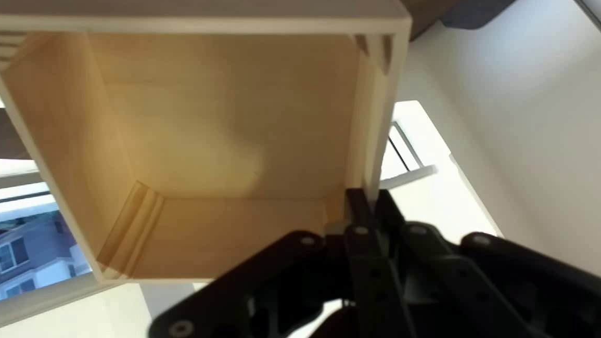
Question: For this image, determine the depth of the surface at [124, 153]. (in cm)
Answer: About 21.3cm.

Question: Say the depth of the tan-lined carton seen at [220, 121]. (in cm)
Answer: 20.9cm from the camera.

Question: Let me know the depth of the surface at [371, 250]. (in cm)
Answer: 11.4cm.

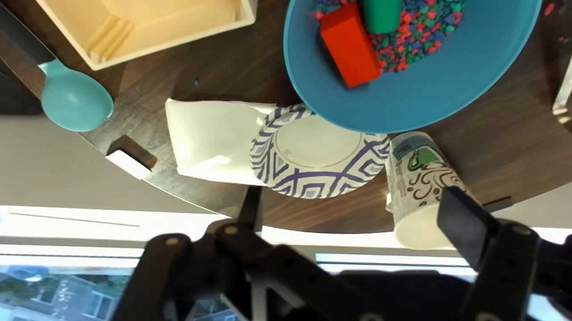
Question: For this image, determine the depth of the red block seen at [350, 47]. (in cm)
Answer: About 27.1cm.

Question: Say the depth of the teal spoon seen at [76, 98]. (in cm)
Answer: 32.1cm from the camera.

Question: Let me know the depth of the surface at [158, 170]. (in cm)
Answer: 42.8cm.

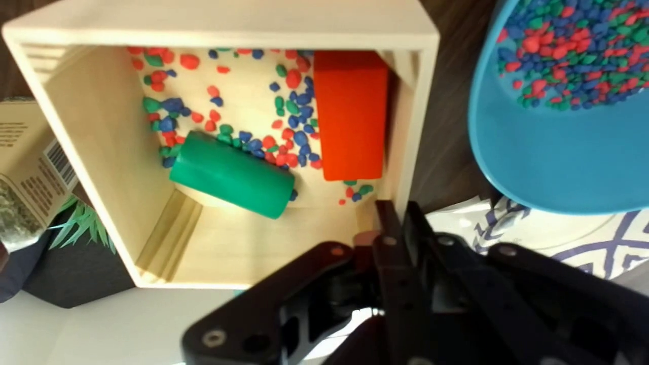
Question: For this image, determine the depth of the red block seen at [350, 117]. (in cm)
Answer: About 16.6cm.

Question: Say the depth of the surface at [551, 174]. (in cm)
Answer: 21.7cm from the camera.

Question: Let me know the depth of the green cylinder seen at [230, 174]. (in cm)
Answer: 20.0cm.

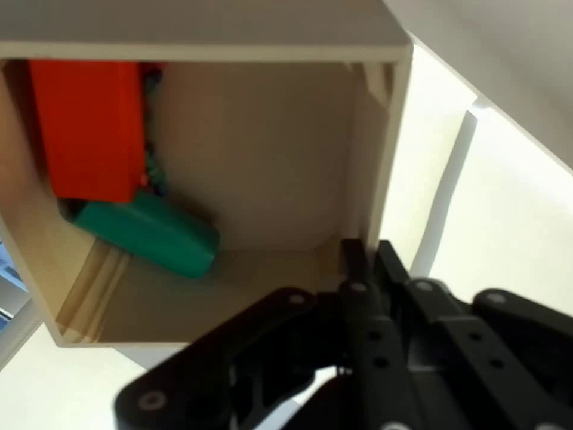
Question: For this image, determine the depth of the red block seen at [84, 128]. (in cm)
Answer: About 16.6cm.

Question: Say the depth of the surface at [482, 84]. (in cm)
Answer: 131.5cm from the camera.

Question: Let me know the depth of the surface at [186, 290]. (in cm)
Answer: 21.8cm.

